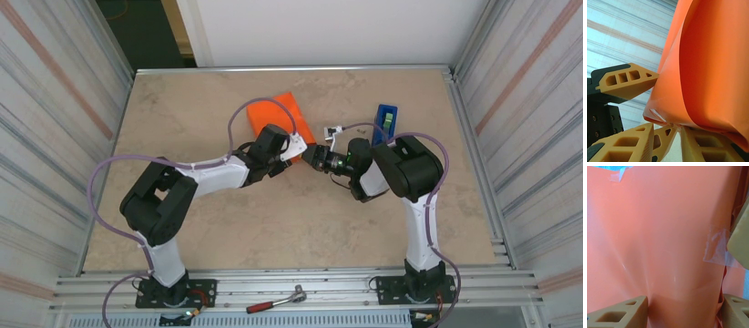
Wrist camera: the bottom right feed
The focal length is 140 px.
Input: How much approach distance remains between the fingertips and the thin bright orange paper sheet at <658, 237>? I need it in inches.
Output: 1.1 inches
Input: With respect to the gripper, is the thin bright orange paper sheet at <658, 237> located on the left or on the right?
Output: left
